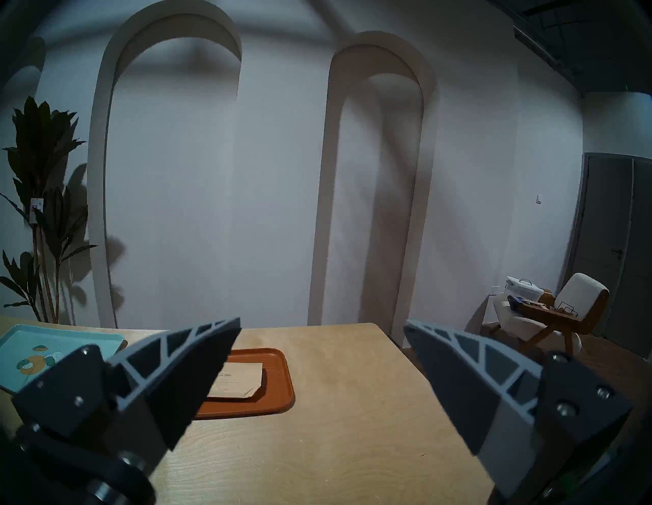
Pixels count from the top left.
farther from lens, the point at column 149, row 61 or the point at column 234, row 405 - the point at column 149, row 61
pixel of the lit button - lit button not found
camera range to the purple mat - can't see any purple mat
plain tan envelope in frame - yes
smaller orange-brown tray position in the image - column 279, row 388
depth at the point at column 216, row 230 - 1.54 m
